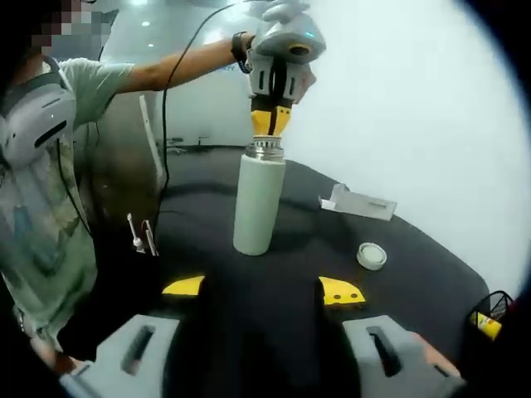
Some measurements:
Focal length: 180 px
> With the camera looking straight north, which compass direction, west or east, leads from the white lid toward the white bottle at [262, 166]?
west
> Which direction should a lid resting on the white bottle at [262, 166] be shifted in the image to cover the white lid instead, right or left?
right
